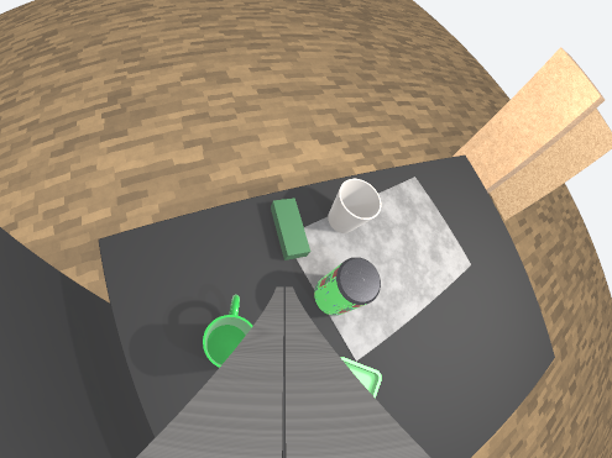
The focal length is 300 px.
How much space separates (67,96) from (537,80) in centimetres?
281.5

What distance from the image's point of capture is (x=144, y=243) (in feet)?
1.538

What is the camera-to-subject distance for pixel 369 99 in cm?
230.8

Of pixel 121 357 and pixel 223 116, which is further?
pixel 223 116

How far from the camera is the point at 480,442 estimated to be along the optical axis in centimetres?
48.6

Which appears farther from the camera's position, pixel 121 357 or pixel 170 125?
pixel 170 125

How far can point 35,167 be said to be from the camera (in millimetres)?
1276

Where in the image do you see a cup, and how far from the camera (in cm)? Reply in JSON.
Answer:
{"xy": [356, 203], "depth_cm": 58.8}

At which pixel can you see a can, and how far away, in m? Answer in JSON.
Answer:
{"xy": [348, 287], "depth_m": 0.426}

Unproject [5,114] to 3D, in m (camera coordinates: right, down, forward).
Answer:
(-2.188, -0.888, 1.317)

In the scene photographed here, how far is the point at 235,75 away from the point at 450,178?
1.817m

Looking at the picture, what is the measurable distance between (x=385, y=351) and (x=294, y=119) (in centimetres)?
175.0

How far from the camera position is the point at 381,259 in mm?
593

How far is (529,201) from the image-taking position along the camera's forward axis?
197.7cm

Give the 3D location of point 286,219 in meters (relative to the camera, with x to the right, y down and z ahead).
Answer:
(-0.035, -0.018, 0.538)

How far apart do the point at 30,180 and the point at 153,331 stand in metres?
1.663

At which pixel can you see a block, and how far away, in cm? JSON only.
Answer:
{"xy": [289, 229], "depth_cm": 53.2}

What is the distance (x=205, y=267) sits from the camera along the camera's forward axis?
1.598 ft

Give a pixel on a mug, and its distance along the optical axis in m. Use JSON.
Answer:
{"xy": [225, 335], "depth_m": 0.447}

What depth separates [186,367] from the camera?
0.411m

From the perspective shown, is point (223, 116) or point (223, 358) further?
point (223, 116)
